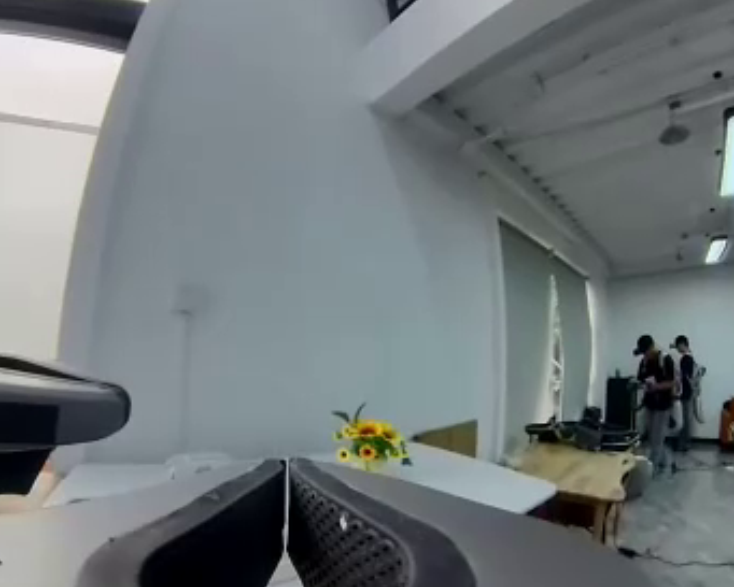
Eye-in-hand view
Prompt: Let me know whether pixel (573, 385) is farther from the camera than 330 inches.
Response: no

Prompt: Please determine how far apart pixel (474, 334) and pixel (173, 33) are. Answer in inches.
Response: Roughly 84.7 inches in a straight line.

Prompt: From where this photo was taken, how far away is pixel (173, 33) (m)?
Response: 0.956 metres from the camera.

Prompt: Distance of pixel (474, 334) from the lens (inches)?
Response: Roughly 78.3 inches.

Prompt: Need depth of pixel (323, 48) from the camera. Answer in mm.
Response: Around 1492 millimetres.

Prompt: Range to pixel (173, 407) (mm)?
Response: I'd say 829 millimetres.

